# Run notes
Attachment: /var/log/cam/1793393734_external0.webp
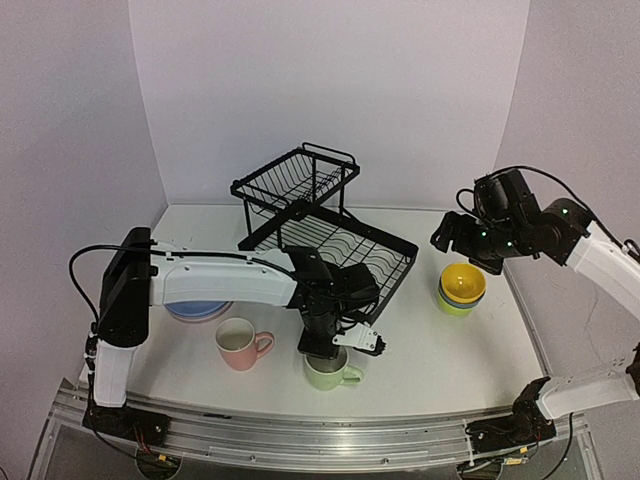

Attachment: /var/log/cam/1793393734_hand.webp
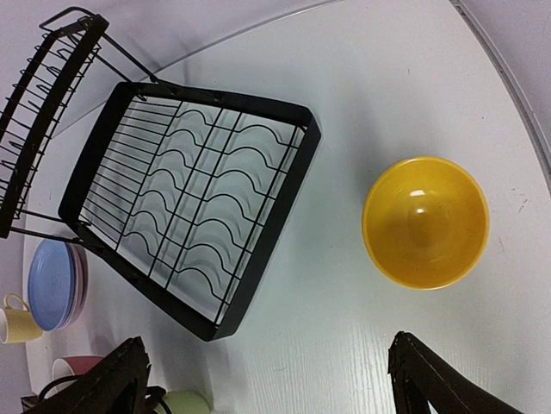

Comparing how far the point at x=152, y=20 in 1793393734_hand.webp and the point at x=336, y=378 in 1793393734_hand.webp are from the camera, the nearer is the point at x=336, y=378 in 1793393734_hand.webp.
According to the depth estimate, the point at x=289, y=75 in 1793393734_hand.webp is 424 mm from the camera.
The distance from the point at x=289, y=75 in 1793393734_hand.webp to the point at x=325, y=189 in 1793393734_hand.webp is 194 mm.
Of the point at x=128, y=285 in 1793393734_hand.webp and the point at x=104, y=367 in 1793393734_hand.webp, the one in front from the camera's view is the point at x=104, y=367 in 1793393734_hand.webp.
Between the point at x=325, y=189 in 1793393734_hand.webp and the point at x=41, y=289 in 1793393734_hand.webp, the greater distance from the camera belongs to the point at x=41, y=289 in 1793393734_hand.webp.
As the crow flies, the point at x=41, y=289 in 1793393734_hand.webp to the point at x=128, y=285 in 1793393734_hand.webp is 280 mm.
